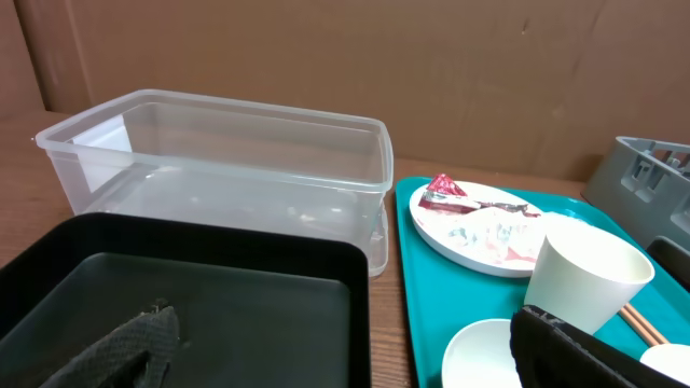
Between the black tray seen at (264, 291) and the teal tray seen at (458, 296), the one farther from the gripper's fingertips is the teal tray.
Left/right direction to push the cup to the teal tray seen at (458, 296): left.
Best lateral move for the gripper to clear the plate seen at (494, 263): left.
